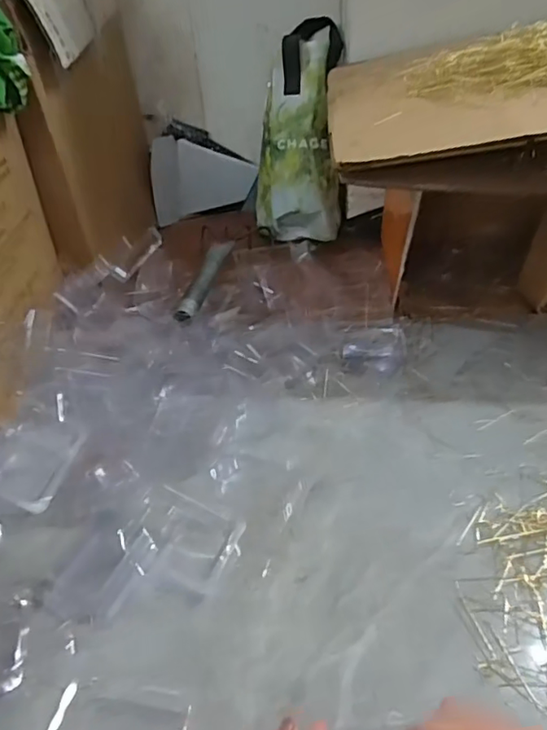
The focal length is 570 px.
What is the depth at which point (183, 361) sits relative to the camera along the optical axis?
0.622 meters

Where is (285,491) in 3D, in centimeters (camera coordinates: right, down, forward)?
(1.1, 11.3, 50.5)

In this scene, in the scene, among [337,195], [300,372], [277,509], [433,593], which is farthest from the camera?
[337,195]

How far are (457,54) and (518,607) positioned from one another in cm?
58.5

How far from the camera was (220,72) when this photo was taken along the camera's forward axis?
37.63 inches

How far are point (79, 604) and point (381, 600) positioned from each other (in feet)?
0.749

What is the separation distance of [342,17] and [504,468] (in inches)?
29.74

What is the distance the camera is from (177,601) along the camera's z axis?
43.0 centimetres

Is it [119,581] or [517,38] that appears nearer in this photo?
[119,581]

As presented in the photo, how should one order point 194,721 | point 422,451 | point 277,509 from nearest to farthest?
1. point 194,721
2. point 277,509
3. point 422,451

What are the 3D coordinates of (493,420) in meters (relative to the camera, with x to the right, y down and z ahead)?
(0.221, 0.056, 0.567)

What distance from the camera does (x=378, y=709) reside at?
0.363 meters

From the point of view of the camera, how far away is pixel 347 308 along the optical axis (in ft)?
2.357

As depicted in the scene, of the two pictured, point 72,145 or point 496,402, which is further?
point 72,145

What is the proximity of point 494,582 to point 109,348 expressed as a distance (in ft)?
1.420

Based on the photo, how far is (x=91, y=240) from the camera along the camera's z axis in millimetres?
770

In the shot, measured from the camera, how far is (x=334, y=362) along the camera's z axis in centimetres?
64.8

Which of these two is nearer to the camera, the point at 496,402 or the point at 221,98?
the point at 496,402

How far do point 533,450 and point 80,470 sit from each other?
1.378 feet

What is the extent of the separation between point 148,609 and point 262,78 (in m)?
0.854

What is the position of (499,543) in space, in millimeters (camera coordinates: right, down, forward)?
(182, 144, 456)

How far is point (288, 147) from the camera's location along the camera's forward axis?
2.845 feet

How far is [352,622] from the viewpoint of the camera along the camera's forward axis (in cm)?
41.0
